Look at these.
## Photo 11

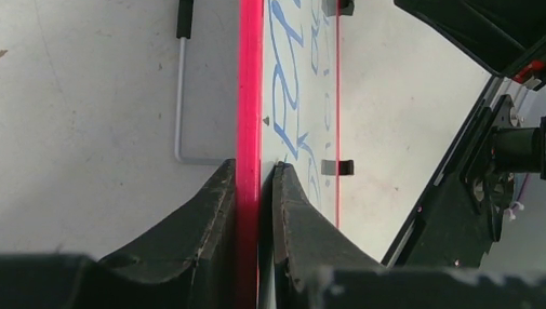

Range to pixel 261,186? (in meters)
0.119 meters
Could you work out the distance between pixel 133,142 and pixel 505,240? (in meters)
0.590 meters
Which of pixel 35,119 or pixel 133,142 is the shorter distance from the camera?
pixel 35,119
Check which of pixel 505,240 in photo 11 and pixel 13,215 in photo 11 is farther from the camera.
pixel 505,240 in photo 11
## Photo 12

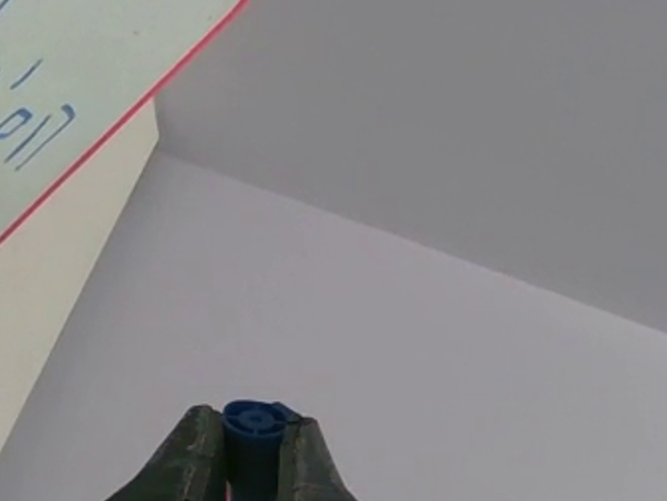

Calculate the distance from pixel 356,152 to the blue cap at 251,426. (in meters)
0.737 meters
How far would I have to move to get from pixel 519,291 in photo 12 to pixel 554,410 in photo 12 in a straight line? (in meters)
0.137 meters
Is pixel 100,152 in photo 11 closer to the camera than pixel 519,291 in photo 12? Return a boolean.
true
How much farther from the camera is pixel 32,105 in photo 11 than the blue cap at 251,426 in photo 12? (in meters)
0.136 meters
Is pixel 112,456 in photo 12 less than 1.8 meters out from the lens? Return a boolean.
true
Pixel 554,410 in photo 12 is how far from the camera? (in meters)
0.904 meters
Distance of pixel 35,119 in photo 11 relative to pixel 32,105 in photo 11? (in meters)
0.008 meters
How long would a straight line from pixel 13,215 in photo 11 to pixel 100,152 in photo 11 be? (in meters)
0.059 meters
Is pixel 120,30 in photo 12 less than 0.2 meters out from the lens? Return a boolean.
false
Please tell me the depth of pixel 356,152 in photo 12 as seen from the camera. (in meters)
0.856 meters
